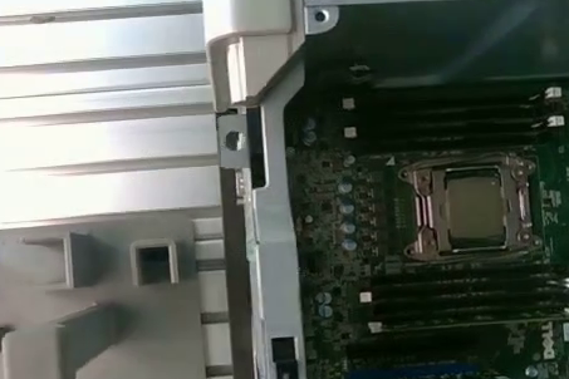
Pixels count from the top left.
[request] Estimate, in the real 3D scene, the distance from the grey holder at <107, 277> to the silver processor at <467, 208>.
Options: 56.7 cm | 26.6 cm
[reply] 26.6 cm
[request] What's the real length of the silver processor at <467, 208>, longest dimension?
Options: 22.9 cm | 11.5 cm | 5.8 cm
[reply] 5.8 cm
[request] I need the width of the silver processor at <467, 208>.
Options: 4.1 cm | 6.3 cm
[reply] 4.1 cm
